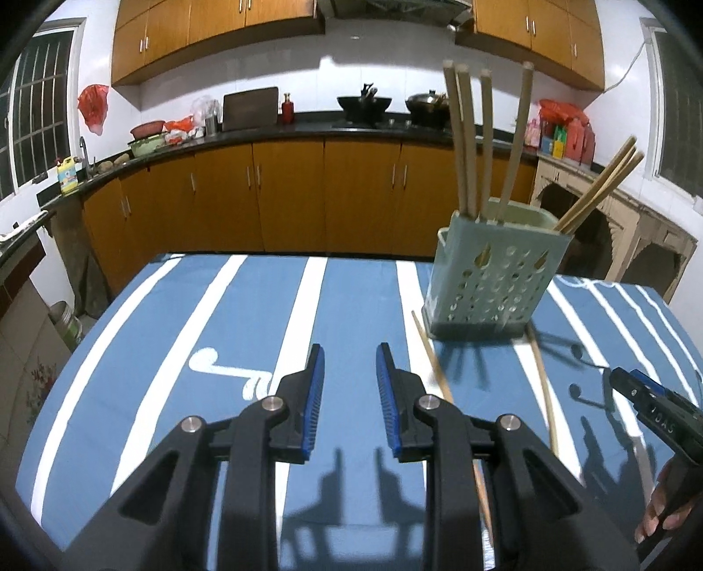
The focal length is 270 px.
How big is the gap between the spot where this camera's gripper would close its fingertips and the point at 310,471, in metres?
0.115

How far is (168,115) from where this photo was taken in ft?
4.834

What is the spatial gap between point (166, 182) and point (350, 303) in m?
1.623

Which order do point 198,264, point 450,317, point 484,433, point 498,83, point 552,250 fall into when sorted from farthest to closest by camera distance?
1. point 498,83
2. point 198,264
3. point 450,317
4. point 552,250
5. point 484,433

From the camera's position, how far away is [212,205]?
1391mm

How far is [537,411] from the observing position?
7.74 inches

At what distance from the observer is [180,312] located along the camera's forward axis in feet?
0.986

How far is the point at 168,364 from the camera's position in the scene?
0.764 feet

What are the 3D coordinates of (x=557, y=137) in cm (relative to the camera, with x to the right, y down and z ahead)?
(152.2, -109.6, 131.5)

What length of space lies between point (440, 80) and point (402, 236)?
1156mm

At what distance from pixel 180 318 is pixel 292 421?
0.295m

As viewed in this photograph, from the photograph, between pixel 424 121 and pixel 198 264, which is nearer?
pixel 198 264

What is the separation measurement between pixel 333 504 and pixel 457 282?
0.702 ft

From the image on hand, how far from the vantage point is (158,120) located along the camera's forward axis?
1.335 m

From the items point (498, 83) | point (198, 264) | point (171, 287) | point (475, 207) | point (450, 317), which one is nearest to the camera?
point (475, 207)

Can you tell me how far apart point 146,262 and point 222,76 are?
1.424m

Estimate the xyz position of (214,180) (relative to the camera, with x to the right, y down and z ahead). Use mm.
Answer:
(-770, -596, 1298)

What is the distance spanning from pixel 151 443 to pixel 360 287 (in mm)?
305

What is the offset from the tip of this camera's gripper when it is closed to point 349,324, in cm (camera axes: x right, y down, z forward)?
(-0.1, 0.8, 16.9)

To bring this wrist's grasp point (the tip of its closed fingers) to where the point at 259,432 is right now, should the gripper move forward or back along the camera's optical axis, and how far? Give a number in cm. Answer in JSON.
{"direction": "back", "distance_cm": 6.6}

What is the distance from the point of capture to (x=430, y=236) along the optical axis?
1.478m

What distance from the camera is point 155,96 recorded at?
4.439 feet

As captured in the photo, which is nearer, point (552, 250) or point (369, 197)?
point (552, 250)

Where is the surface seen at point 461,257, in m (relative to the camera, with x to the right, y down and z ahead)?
(0.095, -0.025, 0.217)

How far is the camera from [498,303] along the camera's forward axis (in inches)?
9.82

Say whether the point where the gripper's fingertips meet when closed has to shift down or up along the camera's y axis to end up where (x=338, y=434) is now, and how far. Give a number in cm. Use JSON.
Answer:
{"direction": "down", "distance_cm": 8.5}
